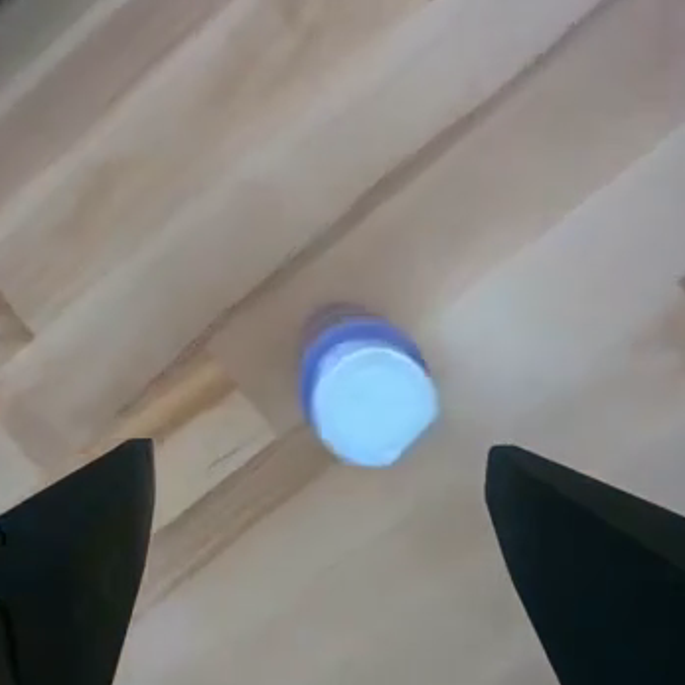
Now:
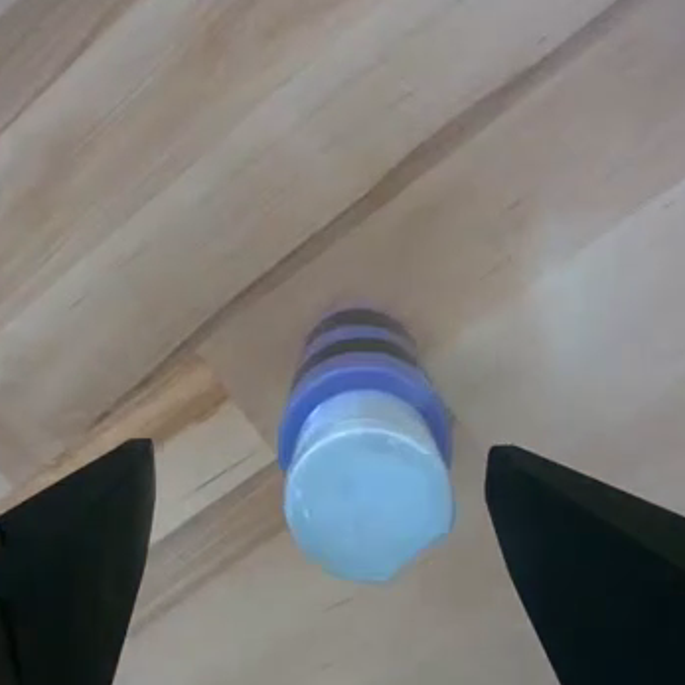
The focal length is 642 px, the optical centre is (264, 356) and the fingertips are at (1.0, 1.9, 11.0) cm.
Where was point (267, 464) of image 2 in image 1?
[271, 441]
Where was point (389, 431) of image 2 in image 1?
[390, 353]
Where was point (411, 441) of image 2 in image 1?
[406, 360]
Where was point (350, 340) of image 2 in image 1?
[341, 325]
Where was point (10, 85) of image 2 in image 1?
[54, 130]
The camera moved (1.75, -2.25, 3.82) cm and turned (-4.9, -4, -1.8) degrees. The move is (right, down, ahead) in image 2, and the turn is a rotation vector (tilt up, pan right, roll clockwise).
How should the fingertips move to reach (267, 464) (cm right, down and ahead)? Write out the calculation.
Match in image 1: (271, 441)
Lens distortion: small
Without the rotation = (271, 441) rotated by (4.9, 4, 1.8) degrees = (314, 387)
Shift in y = 387 − 464 = -77 px
Pixels from centre = 387 − 356 = 31 px
Depth = (focal length × move down − pixels from centre × move ahead) ÷ shift = (642 × (-2.25) − 31 × 3.82) ÷ (-77) = (-1444.5 − 118.42) ÷ (-77) = -1562.92 ÷ (-77) = 20.3 cm
Right of the camera = (x − centre x) × depth ÷ focal length = (267 − 264) × 20.3 ÷ 642 = 0.1 cm
Down from the camera = (y − centre y) × depth ÷ focal length = (464 − 356) × 20.3 ÷ 642 = 3.4 cm
Offset = (right, down, depth) − fingertips = (0.1, 3.4, 20.3) − (1.0, 1.9, 11.0) = (-0.9, 1.5, 9.3) cm
Is that point where the fingertips would close? no
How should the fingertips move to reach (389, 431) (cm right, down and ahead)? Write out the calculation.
Match in image 1: (390, 353)
Lens distortion: small
Without the rotation = (390, 353) rotated by (4.9, 4, 1.8) degrees = (439, 302)
Shift in y = 302 − 431 = -129 px
Pixels from centre = 302 − 356 = -54 px
Depth = (focal length × move down − pixels from centre × move ahead) ÷ shift = (642 × (-2.25) − (-54) × 3.82) ÷ (-129) = (-1444.5 − (-206.28)) ÷ (-129) = -1238.22 ÷ (-129) = 9.6 cm
Right of the camera = (x − centre x) × depth ÷ focal length = (389 − 264) × 9.6 ÷ 642 = 1.9 cm
Down from the camera = (y − centre y) × depth ÷ focal length = (431 − 356) × 9.6 ÷ 642 = 1.1 cm
Offset = (right, down, depth) − fingertips = (1.9, 1.1, 9.6) − (1.0, 1.9, 11.0) = (0.9, -0.8, -1.4) cm
Is that point where the fingertips would close? maybe
